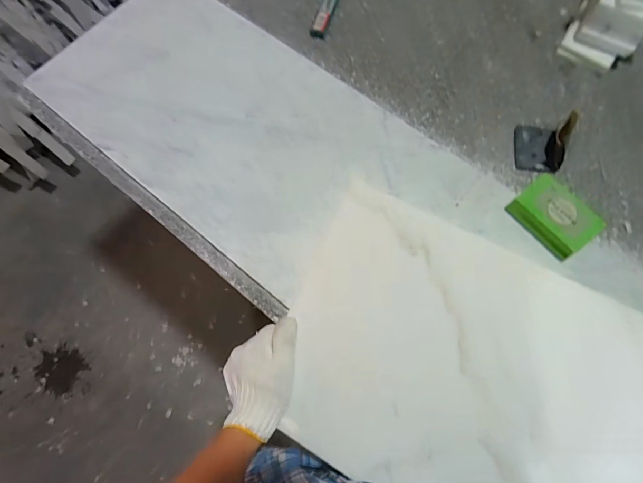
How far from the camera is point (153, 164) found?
0.502 meters

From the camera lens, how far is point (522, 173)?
52.3 cm

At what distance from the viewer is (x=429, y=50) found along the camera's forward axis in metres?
0.594

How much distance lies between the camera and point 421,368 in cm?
40.1

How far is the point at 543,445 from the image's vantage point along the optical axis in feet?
1.229

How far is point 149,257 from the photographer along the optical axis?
4.132 ft

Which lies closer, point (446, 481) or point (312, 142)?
point (446, 481)

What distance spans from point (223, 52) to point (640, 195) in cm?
62.8

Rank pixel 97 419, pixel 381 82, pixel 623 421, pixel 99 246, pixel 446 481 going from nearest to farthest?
1. pixel 623 421
2. pixel 446 481
3. pixel 381 82
4. pixel 97 419
5. pixel 99 246

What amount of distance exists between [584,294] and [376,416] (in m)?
0.245

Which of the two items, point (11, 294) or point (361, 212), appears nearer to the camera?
point (361, 212)

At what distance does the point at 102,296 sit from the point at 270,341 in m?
1.072

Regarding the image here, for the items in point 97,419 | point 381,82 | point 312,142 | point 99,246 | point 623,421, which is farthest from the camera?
point 99,246

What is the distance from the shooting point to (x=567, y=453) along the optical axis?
37.1 cm

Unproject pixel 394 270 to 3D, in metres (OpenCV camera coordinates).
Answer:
(0.078, 0.032, 0.404)

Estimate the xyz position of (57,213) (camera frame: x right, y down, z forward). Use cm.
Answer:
(-104.4, -11.0, 142.9)

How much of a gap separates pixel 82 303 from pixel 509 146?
1.327m

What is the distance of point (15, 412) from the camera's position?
1126mm

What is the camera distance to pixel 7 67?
122.9 centimetres

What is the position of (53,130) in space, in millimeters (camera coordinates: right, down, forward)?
(-396, -164, 537)

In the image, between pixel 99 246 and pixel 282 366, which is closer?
pixel 282 366

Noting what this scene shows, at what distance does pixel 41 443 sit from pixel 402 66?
55.99 inches

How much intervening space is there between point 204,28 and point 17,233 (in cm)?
133.1
